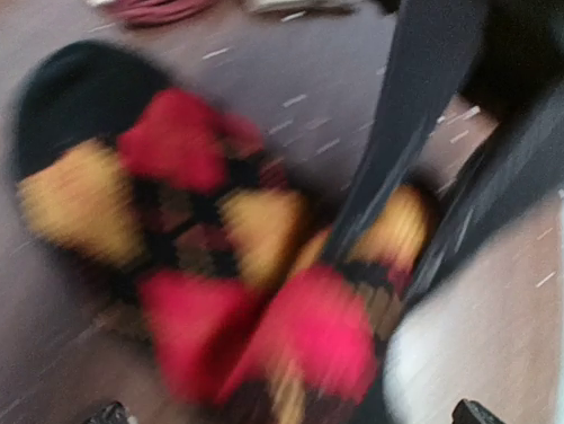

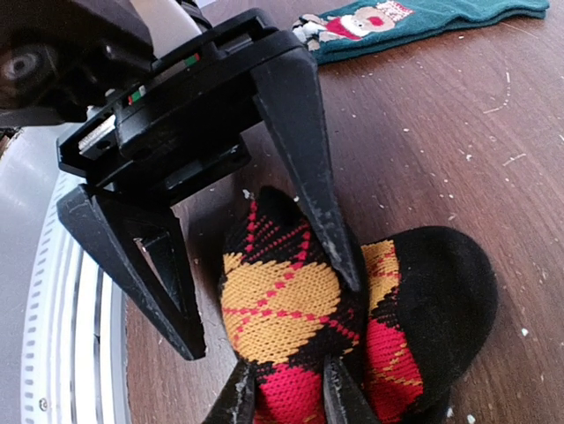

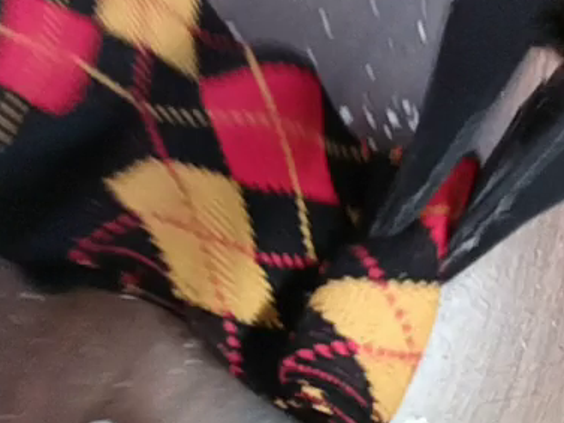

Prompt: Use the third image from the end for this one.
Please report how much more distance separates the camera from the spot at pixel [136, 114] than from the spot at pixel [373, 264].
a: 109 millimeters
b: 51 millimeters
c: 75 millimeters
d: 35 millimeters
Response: b

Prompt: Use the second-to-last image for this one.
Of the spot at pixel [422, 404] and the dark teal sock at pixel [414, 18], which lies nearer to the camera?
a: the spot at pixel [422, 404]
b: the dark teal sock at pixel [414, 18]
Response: a

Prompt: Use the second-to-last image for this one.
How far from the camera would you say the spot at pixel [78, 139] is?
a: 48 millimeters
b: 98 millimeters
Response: b

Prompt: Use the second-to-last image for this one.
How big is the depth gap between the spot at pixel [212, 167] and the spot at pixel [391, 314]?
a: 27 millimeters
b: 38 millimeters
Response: b

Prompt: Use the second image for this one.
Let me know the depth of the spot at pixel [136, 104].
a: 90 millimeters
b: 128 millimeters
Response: a

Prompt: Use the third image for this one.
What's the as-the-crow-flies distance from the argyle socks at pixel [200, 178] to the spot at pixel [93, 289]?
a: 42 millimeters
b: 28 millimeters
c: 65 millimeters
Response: a

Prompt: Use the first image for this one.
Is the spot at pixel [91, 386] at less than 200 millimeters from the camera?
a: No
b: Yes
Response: b

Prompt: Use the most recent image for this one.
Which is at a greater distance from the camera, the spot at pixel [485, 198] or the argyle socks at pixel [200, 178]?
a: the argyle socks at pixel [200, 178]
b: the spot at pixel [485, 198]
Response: a

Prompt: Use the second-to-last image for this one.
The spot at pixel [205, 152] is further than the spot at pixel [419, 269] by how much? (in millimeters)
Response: 25 millimeters

